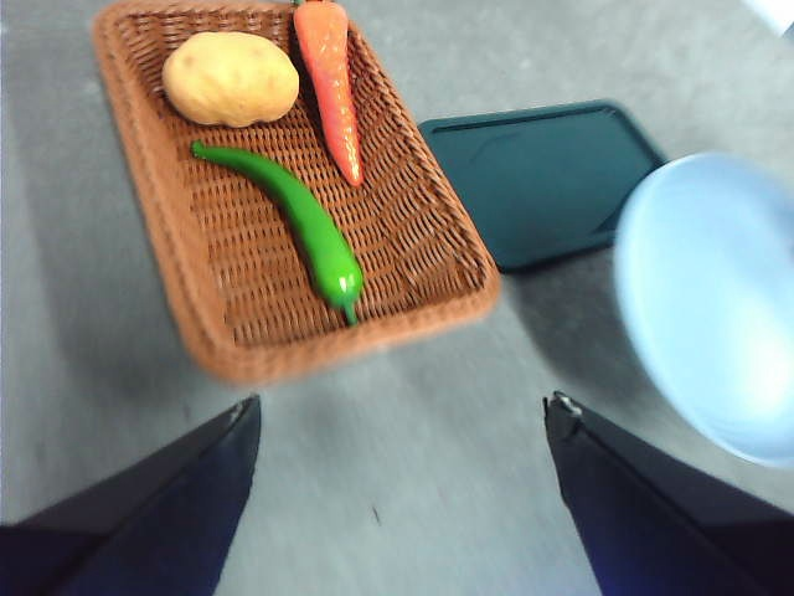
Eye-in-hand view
[request] What are the components, in inches, of the vector that starts at the fingertips and ends at the carrot? Use camera axes x forward, y right, z down.
[reply] (11.3, -2.2, -7.4)
[request] Relative to the point where the closed fingertips meet, find the position of the pepper along the camera axes x forward, y right, z down. Give the answer in inches.
[reply] (9.5, -3.0, -3.2)
[request] Quick one: the potato relative to the gripper fingertips, in inches, axes x forward, y right, z down?
[reply] (9.8, -4.7, -6.9)
